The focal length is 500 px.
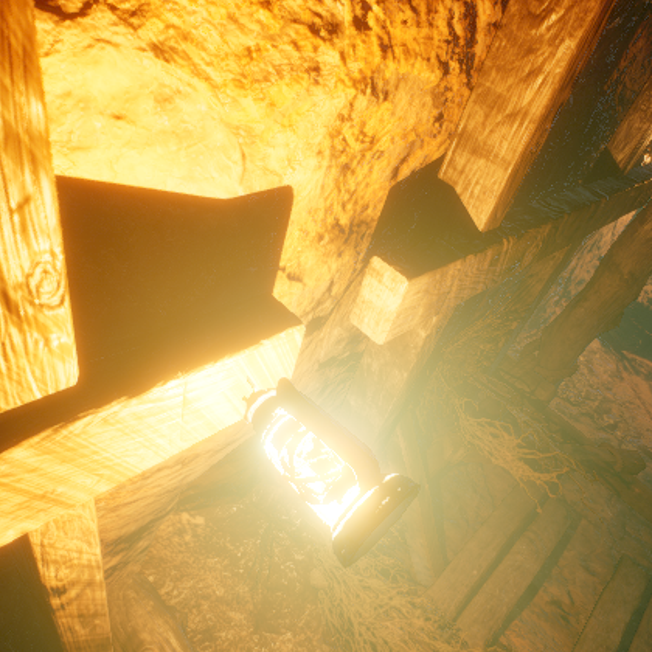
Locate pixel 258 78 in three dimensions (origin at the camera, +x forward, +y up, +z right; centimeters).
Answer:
(125, 57, -16)

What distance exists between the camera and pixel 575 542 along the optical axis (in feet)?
13.9

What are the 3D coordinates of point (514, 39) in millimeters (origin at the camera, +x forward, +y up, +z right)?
(1696, 908, 610)

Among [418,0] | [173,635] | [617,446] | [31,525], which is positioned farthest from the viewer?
[617,446]

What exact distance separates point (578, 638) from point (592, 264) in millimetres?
5191

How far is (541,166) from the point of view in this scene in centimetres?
336

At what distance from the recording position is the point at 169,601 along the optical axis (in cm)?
277

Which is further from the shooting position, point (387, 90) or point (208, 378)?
point (387, 90)

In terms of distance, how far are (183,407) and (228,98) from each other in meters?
0.72

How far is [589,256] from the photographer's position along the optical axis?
20.6ft

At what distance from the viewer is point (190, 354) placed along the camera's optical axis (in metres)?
1.10

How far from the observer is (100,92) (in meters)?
1.09

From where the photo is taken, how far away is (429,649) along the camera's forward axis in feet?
8.38

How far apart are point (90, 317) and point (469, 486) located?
411 cm

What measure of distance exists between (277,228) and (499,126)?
34.8 inches

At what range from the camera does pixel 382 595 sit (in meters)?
2.70

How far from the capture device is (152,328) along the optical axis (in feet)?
4.89

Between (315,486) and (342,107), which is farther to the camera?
(342,107)

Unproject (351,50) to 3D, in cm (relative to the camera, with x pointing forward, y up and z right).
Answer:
(136, 69, 7)

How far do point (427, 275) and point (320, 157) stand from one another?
501 millimetres

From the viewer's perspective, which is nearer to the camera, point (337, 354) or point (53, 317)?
point (53, 317)

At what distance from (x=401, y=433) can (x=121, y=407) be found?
2555 mm

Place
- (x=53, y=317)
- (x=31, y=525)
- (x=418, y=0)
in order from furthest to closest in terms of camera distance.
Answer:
(x=418, y=0), (x=31, y=525), (x=53, y=317)
